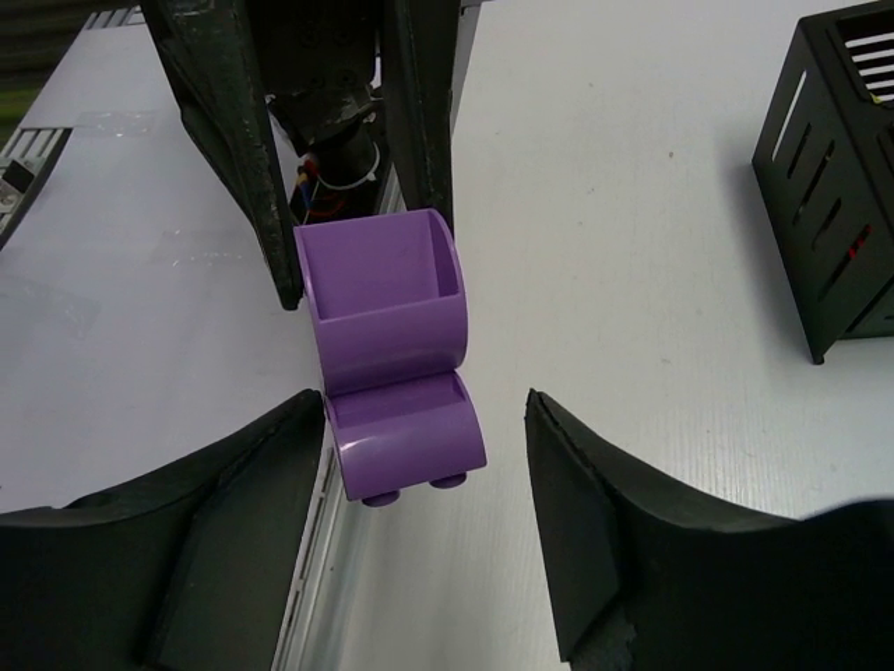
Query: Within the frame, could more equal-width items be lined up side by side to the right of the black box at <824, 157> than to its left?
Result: No.
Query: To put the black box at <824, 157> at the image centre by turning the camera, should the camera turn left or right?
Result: Right.
